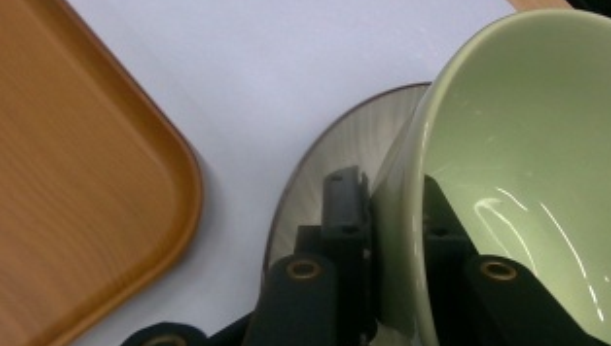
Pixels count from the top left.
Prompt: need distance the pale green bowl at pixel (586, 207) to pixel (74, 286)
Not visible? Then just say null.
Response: Approximately 17.1 cm.

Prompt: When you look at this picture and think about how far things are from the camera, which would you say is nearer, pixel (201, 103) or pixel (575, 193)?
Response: Pixel (575, 193) is in front.

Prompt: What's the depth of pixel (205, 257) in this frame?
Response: Close to 14.9 cm.

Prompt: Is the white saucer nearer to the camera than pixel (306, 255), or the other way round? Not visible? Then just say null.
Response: Pixel (306, 255) is nearer the lens.

